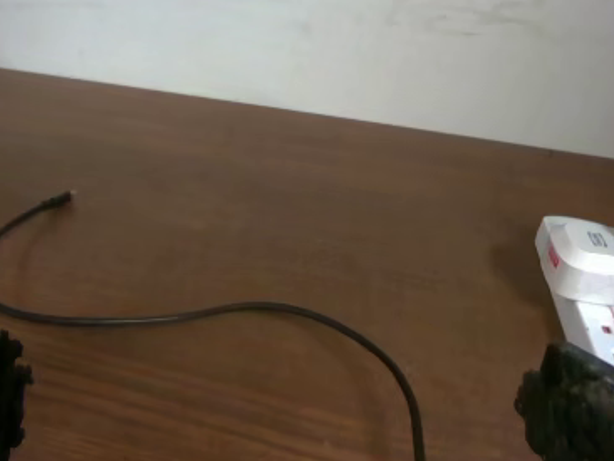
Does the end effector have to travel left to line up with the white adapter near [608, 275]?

No.

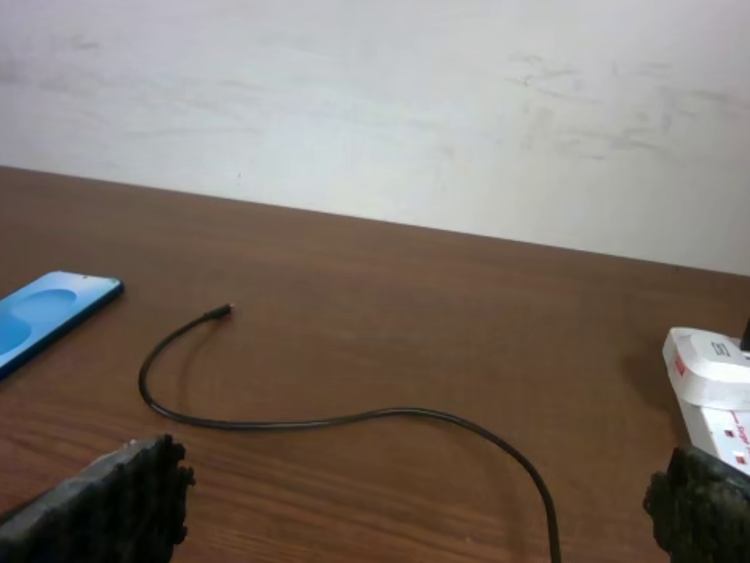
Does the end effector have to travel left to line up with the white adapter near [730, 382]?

No.

